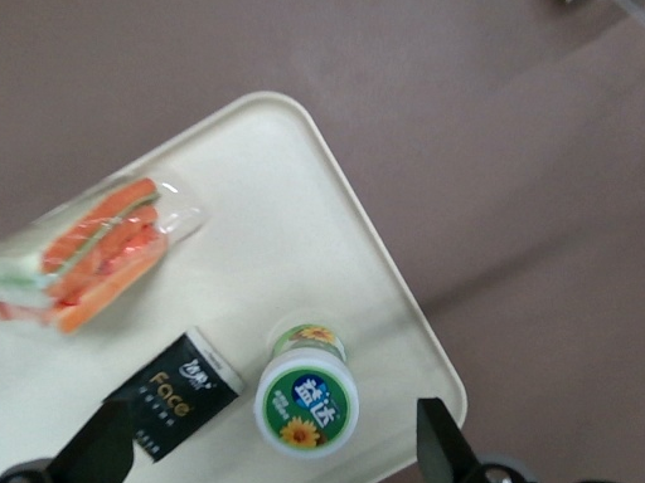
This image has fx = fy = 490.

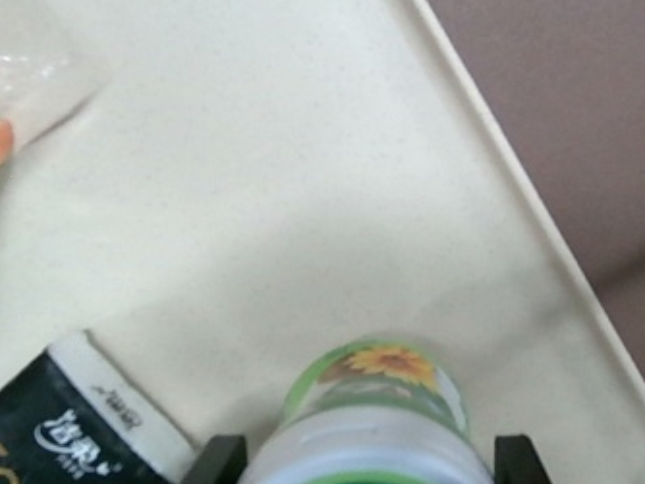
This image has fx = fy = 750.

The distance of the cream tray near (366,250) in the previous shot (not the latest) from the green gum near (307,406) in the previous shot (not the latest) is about 12 cm.
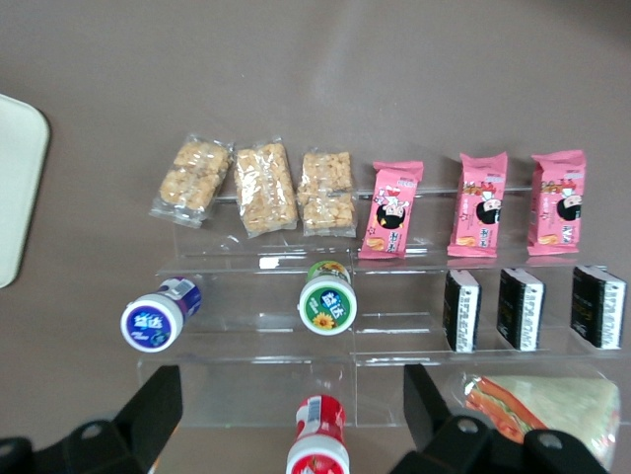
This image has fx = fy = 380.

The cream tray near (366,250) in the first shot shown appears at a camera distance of 33 cm.
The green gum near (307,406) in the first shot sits 25 cm from the camera.
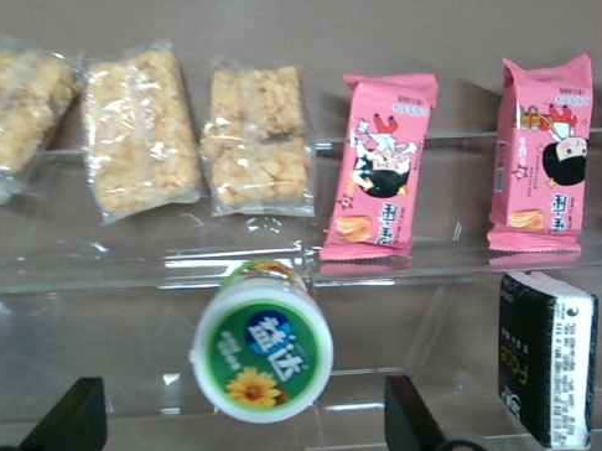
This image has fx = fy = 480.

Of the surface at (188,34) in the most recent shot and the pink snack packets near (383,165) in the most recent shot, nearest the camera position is the pink snack packets near (383,165) in the most recent shot.
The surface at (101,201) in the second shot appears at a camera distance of 23 cm.
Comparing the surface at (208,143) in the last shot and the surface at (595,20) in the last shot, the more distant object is the surface at (595,20) in the last shot.
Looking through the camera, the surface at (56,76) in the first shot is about 32 cm away.
